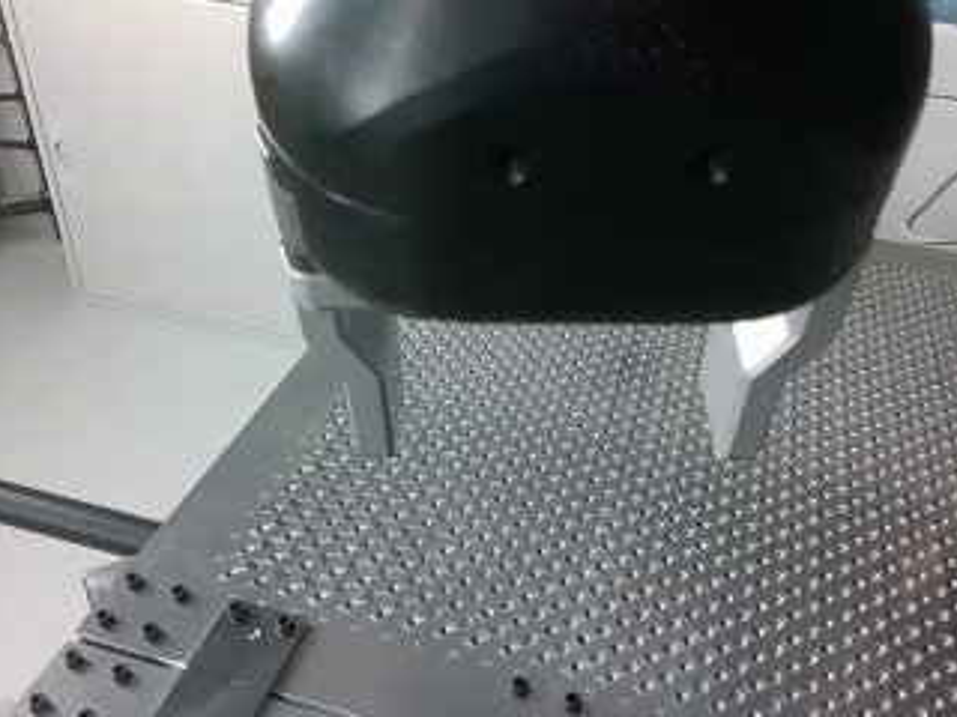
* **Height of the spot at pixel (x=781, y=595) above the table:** 0 centimeters
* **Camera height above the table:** 44 centimeters
